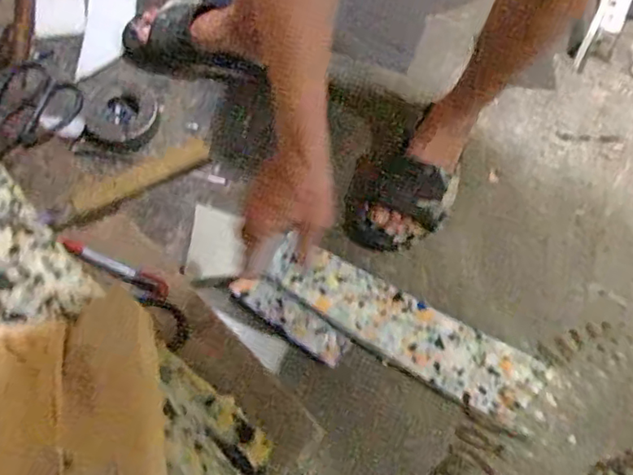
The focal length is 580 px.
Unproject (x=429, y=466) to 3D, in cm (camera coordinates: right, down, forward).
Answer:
(14.4, 29.3, 73.5)

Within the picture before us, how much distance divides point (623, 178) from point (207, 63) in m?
0.68

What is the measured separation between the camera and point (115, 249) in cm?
65.2

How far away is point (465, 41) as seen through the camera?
1.03m

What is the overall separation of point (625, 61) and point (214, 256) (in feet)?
2.47

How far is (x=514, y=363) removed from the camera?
2.468ft

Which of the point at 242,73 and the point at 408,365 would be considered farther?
the point at 242,73

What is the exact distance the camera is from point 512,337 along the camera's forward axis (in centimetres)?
79.6

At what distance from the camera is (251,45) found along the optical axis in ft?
2.91

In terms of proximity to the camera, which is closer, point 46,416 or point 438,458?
point 46,416

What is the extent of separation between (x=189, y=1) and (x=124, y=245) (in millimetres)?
473

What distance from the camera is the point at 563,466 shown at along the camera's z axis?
2.416ft

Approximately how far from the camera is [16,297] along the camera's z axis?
485mm

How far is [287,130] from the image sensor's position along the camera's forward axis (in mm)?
885

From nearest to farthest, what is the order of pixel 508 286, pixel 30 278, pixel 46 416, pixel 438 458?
1. pixel 46 416
2. pixel 30 278
3. pixel 438 458
4. pixel 508 286

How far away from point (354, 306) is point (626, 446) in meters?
0.40

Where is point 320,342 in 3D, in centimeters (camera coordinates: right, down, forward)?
(0.5, 13.9, 75.7)

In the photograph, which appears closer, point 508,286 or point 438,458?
point 438,458

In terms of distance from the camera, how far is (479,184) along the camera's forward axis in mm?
894

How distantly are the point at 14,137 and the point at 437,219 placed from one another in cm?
55.4

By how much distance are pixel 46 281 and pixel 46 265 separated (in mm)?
15

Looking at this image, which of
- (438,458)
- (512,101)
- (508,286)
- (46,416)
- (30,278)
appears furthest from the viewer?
(512,101)

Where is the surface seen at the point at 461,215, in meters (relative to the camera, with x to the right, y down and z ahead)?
(0.221, -0.033, 0.876)
